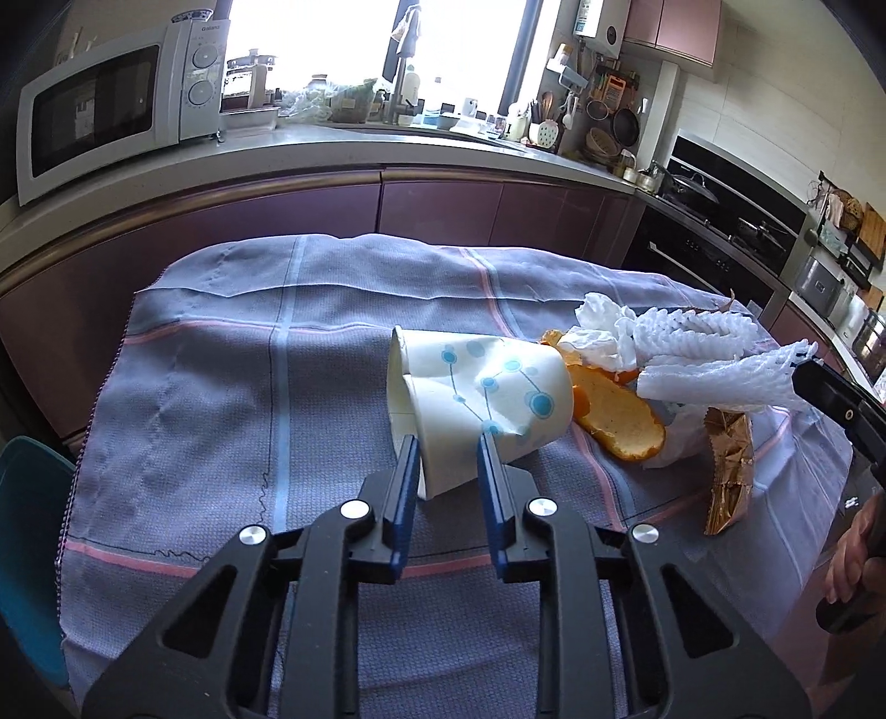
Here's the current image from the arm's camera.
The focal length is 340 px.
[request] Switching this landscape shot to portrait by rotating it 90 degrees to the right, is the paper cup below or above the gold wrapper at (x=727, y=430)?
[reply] above
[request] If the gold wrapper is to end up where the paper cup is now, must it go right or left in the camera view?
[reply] left
